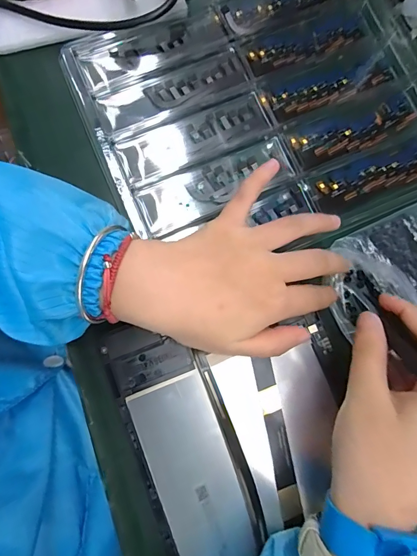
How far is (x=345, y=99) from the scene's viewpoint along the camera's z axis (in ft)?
0.996

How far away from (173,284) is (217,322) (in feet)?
0.109

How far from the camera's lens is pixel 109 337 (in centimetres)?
24.6

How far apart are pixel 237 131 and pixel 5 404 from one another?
28.6cm

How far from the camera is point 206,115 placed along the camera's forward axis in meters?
0.283

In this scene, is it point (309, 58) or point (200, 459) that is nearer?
point (200, 459)

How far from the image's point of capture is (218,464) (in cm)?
24.5

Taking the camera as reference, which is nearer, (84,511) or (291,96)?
(291,96)

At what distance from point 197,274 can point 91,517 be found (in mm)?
297

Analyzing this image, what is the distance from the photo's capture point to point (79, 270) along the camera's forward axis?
0.196 meters

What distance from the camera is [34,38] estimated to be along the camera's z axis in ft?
0.903

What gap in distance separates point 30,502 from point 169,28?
0.387 metres

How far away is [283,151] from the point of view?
0.942ft

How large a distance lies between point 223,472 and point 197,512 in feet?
0.096

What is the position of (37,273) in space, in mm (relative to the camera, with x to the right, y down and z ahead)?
(-93, -3, 190)

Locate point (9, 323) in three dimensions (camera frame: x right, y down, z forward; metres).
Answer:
(-0.119, 0.027, 0.209)

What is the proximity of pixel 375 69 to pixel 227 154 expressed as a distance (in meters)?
0.153

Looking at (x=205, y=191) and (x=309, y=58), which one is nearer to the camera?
(x=205, y=191)

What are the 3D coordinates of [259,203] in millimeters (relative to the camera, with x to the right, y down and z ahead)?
(38, -58, 282)

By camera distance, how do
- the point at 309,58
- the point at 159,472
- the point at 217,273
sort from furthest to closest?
the point at 309,58 > the point at 159,472 > the point at 217,273

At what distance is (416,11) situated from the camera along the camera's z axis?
30.3cm

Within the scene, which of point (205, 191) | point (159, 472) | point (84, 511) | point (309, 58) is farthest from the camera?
point (84, 511)

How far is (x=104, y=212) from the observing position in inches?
8.69
